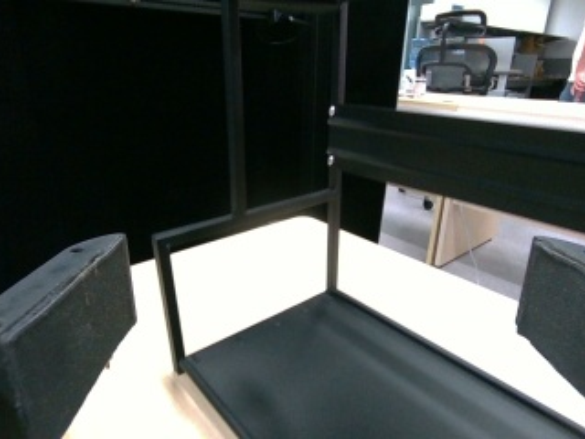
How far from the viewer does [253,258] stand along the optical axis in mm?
558

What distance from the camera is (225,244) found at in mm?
601

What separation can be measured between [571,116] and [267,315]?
1.39 m

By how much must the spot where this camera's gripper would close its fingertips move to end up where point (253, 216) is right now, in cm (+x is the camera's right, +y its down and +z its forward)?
(-3.9, -0.9, 21.5)

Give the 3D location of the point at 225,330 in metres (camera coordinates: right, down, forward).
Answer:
(-0.069, 0.115, 0.412)

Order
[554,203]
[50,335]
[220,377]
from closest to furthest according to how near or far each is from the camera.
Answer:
[50,335] → [554,203] → [220,377]

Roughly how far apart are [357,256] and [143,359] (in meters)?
0.32

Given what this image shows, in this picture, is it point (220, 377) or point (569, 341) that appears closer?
point (569, 341)

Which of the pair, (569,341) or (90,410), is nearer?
(569,341)

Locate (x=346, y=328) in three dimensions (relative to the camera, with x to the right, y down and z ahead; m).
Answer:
(0.055, 0.112, 0.409)

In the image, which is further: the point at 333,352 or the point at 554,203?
the point at 333,352

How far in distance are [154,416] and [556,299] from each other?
1.052ft

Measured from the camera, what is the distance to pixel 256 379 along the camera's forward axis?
13.52 inches

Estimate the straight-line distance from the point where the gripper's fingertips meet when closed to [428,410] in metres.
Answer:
0.27

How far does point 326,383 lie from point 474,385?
12.6cm

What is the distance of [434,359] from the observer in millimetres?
365

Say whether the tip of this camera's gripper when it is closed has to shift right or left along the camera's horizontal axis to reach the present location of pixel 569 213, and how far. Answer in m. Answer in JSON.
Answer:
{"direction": "right", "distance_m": 0.159}

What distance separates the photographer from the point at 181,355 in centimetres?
35.4

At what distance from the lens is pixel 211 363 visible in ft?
1.18

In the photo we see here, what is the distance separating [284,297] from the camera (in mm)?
473

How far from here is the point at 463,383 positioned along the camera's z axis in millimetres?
340

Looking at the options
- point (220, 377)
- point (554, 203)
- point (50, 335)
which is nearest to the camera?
point (50, 335)

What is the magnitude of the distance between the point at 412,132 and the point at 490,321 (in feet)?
0.85

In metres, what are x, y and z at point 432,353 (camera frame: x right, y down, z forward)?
(0.130, 0.125, 0.372)

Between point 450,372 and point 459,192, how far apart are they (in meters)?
0.17

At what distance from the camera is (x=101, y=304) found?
7.9 cm

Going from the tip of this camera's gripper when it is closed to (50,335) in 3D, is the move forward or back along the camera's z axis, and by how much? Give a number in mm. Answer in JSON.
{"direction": "back", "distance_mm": 48}
